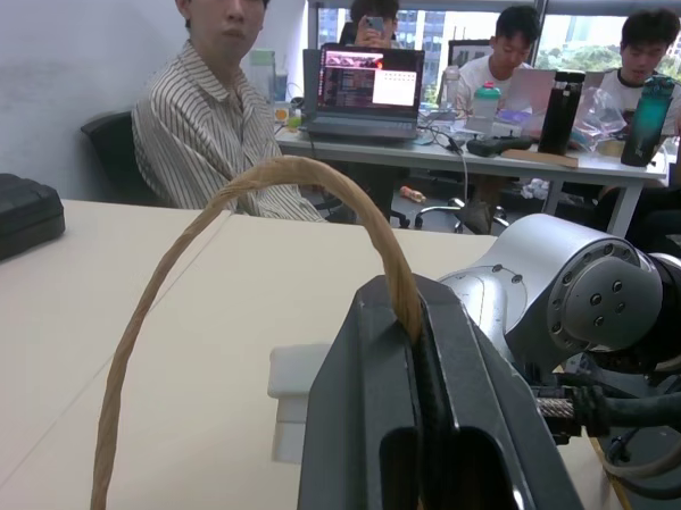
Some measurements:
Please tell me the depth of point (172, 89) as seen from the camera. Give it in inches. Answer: Around 40.8 inches
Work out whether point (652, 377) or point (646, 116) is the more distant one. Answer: Point (646, 116)
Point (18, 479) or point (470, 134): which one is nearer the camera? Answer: Point (18, 479)
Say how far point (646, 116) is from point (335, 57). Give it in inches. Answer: Around 31.8 inches
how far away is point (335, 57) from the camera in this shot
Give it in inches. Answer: Around 49.5 inches
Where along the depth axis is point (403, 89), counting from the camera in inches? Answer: Around 49.2 inches
